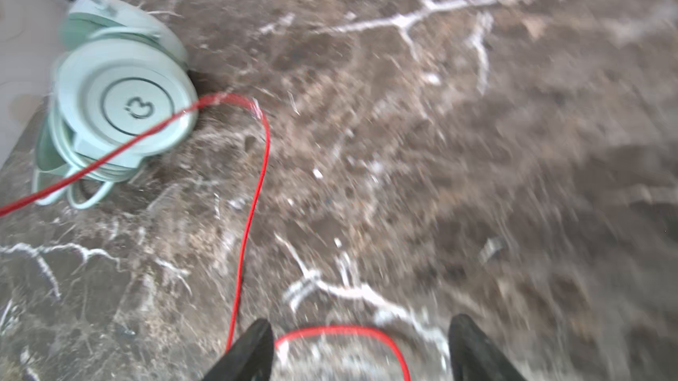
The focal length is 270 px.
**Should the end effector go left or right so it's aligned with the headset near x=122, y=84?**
left

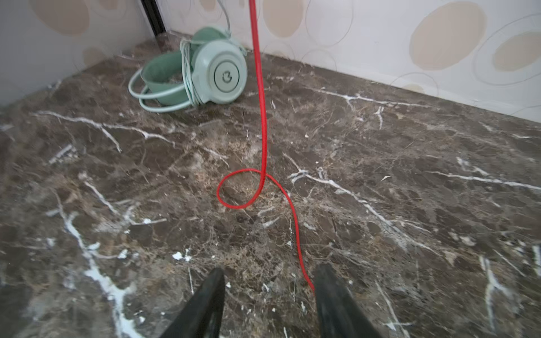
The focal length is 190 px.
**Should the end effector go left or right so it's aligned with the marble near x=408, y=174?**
right

